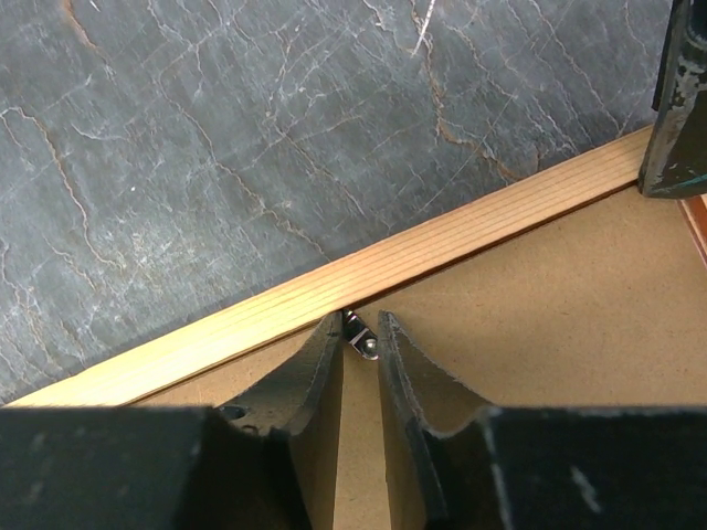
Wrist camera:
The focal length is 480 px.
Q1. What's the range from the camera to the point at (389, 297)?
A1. About 15.9cm from the camera.

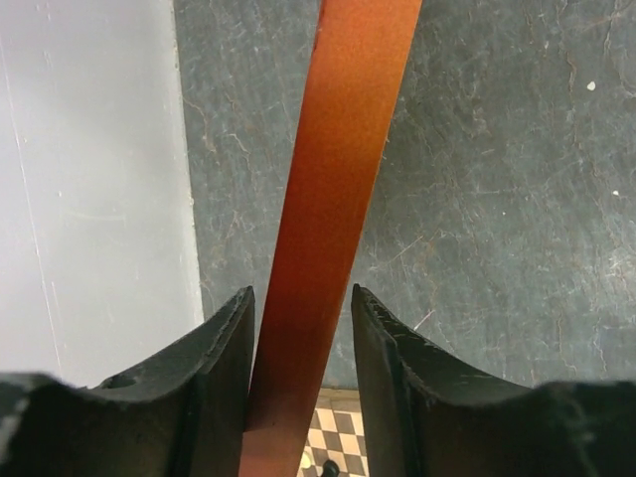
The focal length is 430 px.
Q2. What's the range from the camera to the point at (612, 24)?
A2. About 37.0cm from the camera.

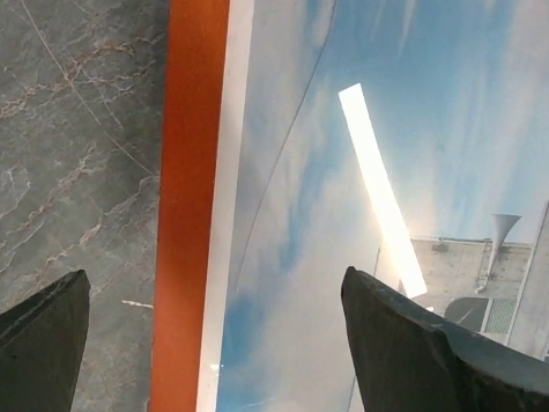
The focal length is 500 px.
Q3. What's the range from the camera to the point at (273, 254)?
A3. About 20.7cm from the camera.

